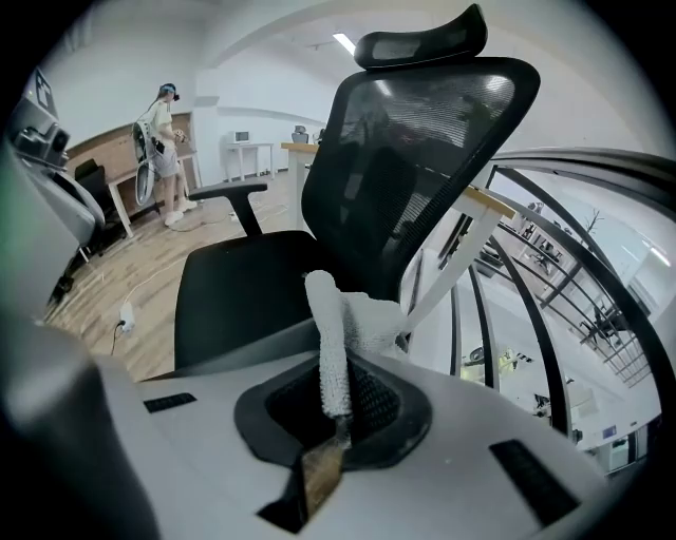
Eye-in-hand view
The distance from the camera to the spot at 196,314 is 28.8 cm.
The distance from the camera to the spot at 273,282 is 39.6 cm.
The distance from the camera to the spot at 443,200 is 19.8 cm.
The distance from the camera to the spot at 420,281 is 106.5 cm.
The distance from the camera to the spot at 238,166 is 250.3 cm.
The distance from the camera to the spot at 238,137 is 202.9 cm.
